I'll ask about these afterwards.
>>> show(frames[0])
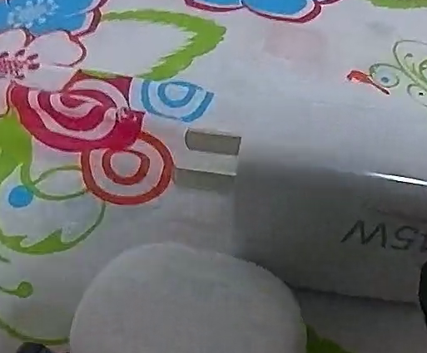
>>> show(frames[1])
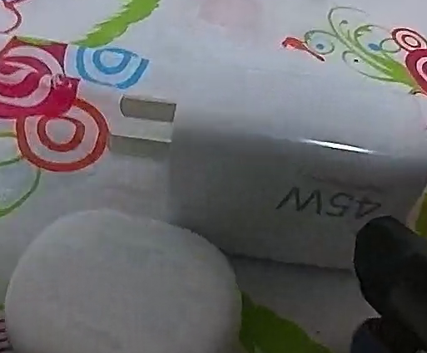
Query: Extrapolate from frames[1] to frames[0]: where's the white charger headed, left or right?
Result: right
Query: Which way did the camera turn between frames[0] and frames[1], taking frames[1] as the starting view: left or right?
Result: left
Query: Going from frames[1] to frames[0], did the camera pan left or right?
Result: left
